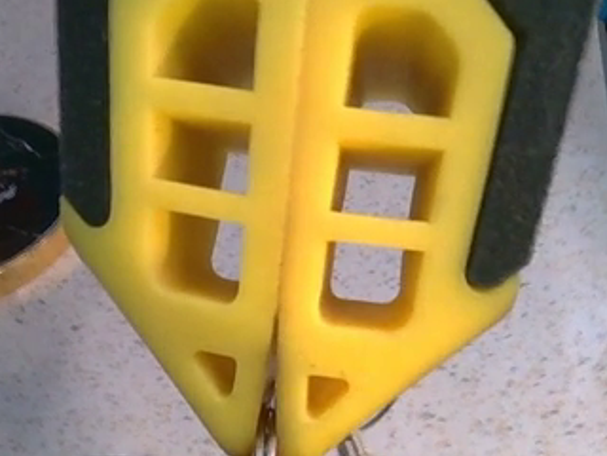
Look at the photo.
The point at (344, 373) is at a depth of 8.3 cm.
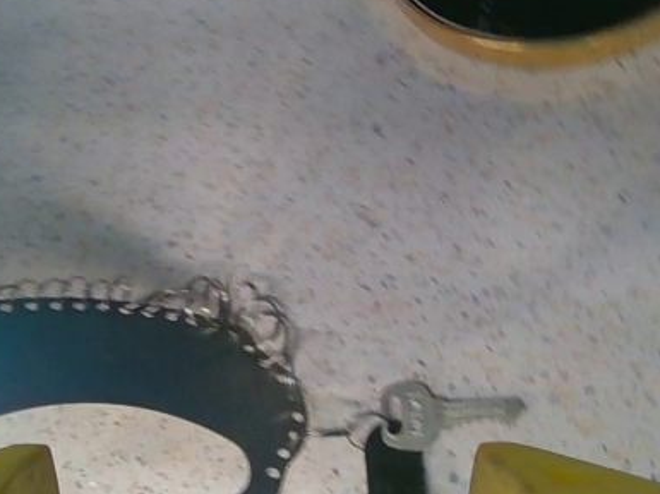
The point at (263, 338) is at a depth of 29.5 cm.
